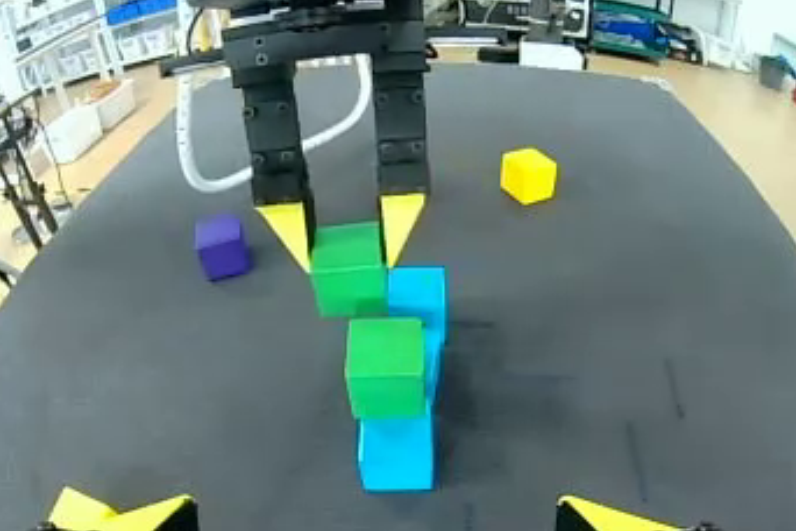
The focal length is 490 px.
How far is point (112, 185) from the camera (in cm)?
43.8
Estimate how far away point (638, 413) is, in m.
0.23
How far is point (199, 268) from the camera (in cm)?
32.6
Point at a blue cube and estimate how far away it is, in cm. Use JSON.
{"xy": [396, 448], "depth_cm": 19.4}
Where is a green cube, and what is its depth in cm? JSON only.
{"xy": [387, 348], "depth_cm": 19.0}
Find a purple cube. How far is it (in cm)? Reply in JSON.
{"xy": [222, 245], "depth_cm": 30.0}
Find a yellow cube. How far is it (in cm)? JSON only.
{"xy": [527, 175], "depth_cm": 34.2}
